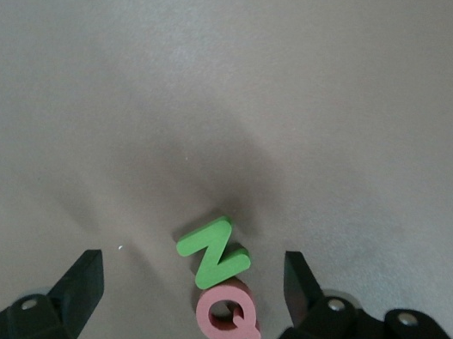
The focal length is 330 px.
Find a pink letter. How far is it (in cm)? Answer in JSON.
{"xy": [242, 329], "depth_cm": 17.7}
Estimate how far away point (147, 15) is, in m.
0.173
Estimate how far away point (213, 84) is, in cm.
17.4
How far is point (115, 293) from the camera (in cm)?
18.7
